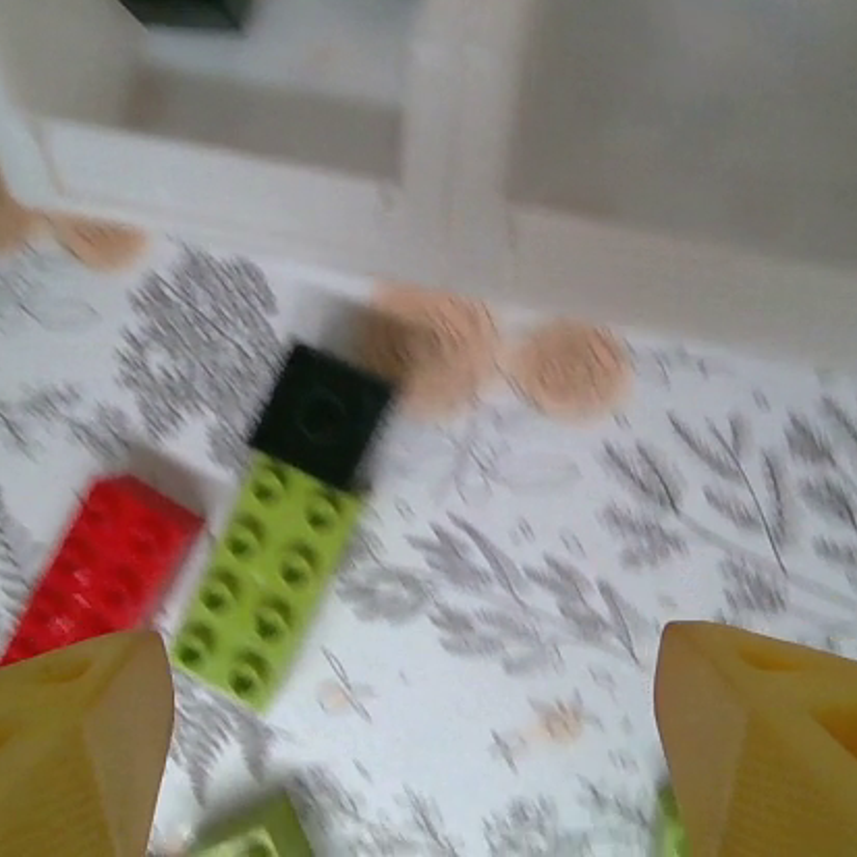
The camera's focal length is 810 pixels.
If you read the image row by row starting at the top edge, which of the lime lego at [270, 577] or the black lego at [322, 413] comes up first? The black lego
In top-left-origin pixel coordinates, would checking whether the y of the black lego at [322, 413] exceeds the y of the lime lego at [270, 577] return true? No
